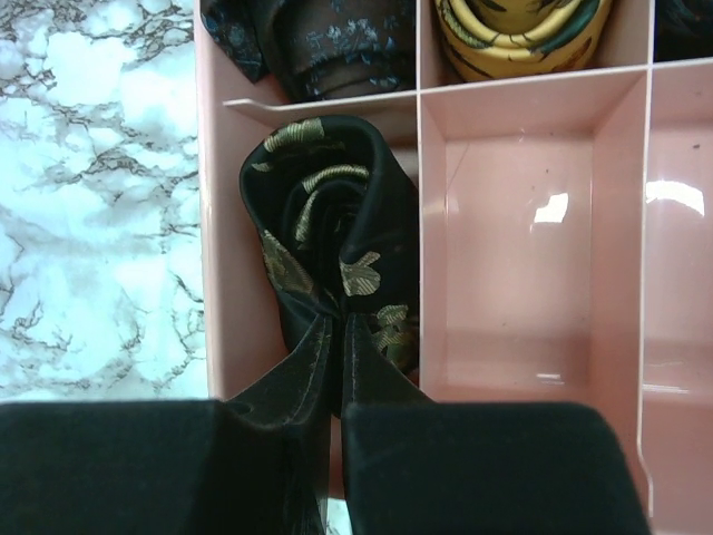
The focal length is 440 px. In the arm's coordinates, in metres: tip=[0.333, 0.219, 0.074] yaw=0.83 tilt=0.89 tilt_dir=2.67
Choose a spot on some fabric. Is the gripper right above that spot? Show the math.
Fabric: at (330, 200)
Where the gripper would land: (384, 308)
Error right in the image ≈ 0.001 m
Error up in the image ≈ 0.042 m
Image right, in the arm's axes = (cos(yaw), sin(yaw)) = (cos(0.83), sin(0.83)) = (0.675, 0.738)
Image up, in the arm's axes = (-sin(yaw), cos(yaw)) = (-0.738, 0.675)
Move = error right · image right + error up · image up = 0.001 · (0.675, 0.738) + 0.042 · (-0.738, 0.675) = (-0.030, 0.029) m
Goal = tip + move = (0.333, 0.219) + (-0.030, 0.029) = (0.303, 0.248) m
Length of the move = √((-0.030)² + 0.029²) = 0.042 m
Lined up (within 0.02 m)? 0.042 ≥ 0.02, so no
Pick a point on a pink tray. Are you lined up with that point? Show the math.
Pink tray: at (565, 184)
Where the gripper would land: (384, 308)
Error right in the image ≈ 0.077 m
Error up in the image ≈ 0.053 m
Image right, in the arm's axes = (cos(yaw), sin(yaw)) = (cos(0.83), sin(0.83)) = (0.675, 0.738)
Image up, in the arm's axes = (-sin(yaw), cos(yaw)) = (-0.738, 0.675)
Move = error right · image right + error up · image up = 0.077 · (0.675, 0.738) + 0.053 · (-0.738, 0.675) = (0.013, 0.093) m
Goal = tip + move = (0.333, 0.219) + (0.013, 0.093) = (0.346, 0.312) m
Length of the move = √(0.013² + 0.093²) = 0.094 m
Lined up (within 0.02 m)? 0.094 ≥ 0.02, so no
